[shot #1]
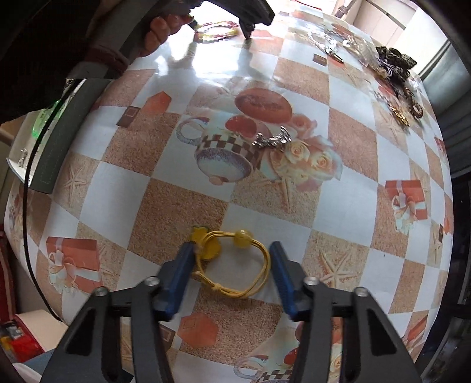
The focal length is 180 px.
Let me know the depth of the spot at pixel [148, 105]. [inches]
Approximately 5.9 in.
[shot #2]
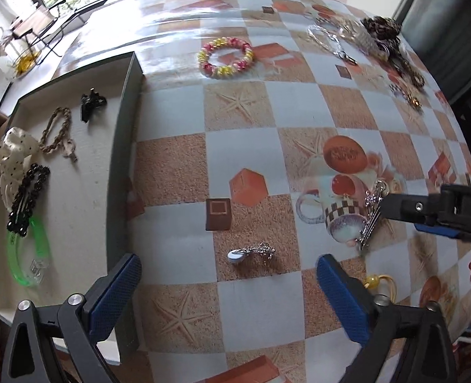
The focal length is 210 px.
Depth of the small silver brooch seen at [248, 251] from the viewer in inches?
Approximately 6.0 in.
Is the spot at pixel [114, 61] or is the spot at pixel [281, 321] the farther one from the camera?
The spot at pixel [114, 61].
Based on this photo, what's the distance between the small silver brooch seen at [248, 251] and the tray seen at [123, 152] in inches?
Approximately 5.1 in.
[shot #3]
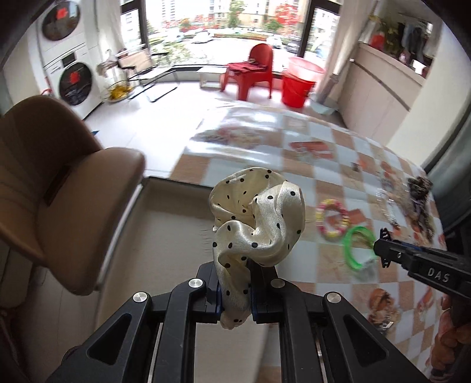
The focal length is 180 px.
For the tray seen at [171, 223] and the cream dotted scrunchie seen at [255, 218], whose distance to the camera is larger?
The tray.
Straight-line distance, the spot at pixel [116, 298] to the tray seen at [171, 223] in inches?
Approximately 5.7 in.
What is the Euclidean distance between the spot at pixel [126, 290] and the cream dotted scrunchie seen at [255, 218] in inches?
Approximately 9.0 in.
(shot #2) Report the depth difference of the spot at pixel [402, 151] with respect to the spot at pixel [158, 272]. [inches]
Approximately 1.9 in.
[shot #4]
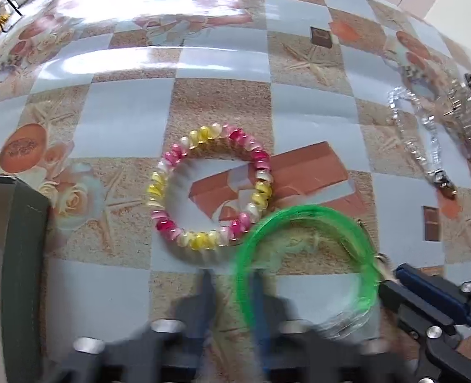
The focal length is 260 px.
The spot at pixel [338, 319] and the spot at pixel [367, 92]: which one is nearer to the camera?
The spot at pixel [338, 319].
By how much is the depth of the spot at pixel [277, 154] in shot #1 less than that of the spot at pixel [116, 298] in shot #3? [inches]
1.9 in.
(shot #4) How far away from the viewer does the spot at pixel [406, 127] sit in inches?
Approximately 6.8 in.
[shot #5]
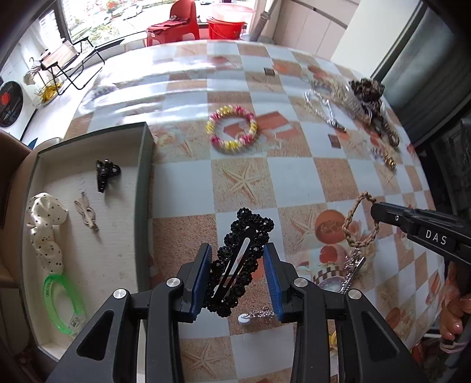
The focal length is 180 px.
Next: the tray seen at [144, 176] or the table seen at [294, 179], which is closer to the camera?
The tray.
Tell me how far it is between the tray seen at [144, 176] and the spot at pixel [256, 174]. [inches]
Approximately 4.8 in.
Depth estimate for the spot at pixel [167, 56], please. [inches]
Approximately 10.4 in.
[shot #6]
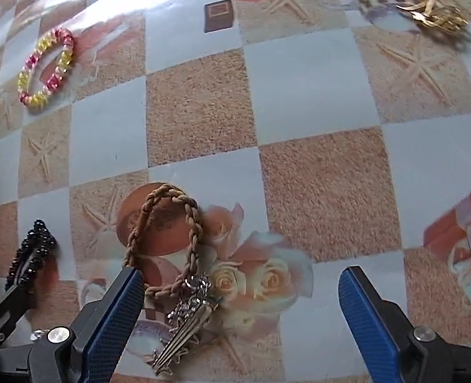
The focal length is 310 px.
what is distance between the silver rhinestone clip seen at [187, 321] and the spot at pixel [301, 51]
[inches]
Approximately 6.4 in.
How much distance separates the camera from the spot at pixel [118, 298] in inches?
Approximately 3.7 in.
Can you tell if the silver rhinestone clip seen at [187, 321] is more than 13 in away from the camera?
Nope.
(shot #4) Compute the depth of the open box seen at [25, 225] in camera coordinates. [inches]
Approximately 4.1 in.
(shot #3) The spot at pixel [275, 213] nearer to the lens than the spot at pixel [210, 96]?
Yep.
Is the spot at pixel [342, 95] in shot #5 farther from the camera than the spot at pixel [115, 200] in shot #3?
Nope.
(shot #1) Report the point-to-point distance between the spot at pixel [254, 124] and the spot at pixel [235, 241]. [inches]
Approximately 3.8 in.
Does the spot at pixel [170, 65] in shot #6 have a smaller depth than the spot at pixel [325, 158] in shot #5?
Yep.
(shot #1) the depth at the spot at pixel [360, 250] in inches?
Approximately 4.9 in.
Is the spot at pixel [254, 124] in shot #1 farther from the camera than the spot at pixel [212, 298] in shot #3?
Yep.
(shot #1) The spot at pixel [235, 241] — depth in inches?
Approximately 4.8 in.
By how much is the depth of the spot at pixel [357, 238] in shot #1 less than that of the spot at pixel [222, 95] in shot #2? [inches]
2.9 in.
